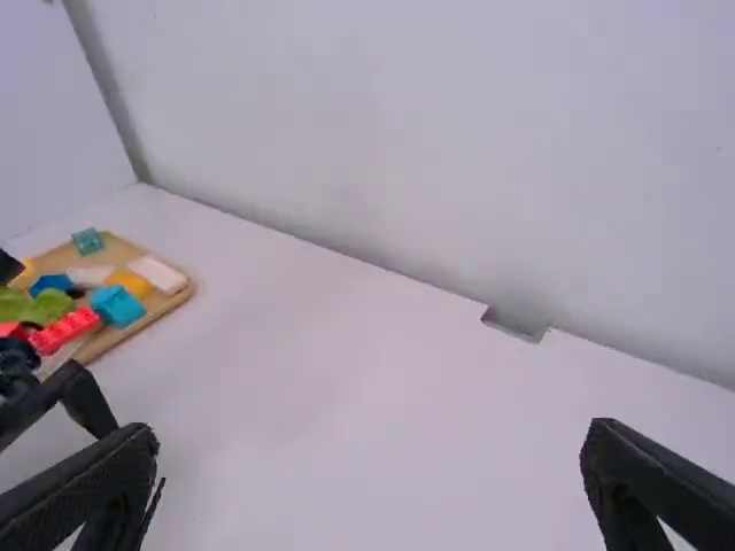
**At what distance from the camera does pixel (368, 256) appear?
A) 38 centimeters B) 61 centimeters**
B

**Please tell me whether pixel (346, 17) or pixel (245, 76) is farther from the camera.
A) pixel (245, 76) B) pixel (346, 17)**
A

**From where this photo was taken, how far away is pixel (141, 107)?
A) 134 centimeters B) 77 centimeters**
B

